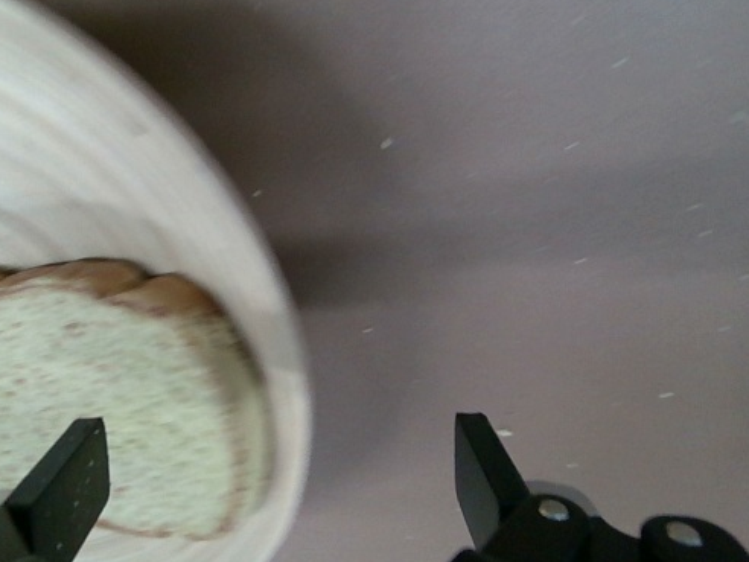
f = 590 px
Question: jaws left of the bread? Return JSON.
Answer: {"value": false}

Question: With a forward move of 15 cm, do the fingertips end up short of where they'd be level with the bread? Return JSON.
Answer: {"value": false}

